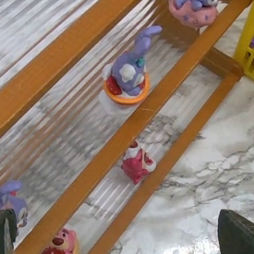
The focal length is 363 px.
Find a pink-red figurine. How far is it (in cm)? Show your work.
Pixel: (137, 163)
Endpoints: (124, 173), (146, 153)
Span in pixels = √((146 − 124)² + (173 − 153)²) = 30 px
True span ≈ 4.2 cm
Distance = focal length × true span / span in pixels = 363 × 4.2 / 30 = 50.8 cm
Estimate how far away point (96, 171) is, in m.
0.370
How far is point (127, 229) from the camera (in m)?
0.507
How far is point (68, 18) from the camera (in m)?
0.272
